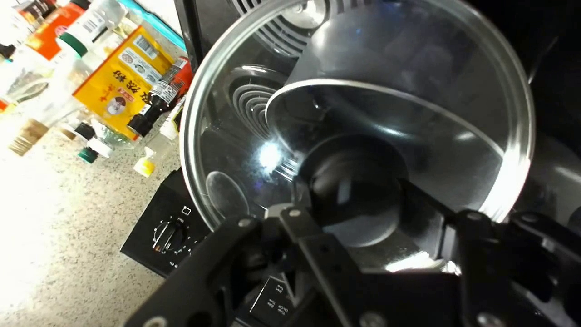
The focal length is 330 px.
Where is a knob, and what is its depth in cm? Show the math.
Location: (168, 233)
Opposite edges: (153, 236), (184, 238)
Span in pixels = sqrt((184 - 153)^2 + (238 - 236)^2) = 31 px
True span: about 5.5 cm
Distance = focal length * true span / span in pixels = 330 * 5.5 / 31 = 58.5 cm
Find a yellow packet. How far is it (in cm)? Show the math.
Location: (114, 90)
Opposite edges: (102, 118), (166, 52)
Span in pixels = sqrt((166 - 102)^2 + (118 - 52)^2) = 92 px
True span: about 16.4 cm
Distance = focal length * true span / span in pixels = 330 * 16.4 / 92 = 58.8 cm
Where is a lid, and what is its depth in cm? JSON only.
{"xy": [85, 155], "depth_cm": 71.8}
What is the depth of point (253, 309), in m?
0.603
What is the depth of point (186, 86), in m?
0.599
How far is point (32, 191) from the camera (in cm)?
72.1
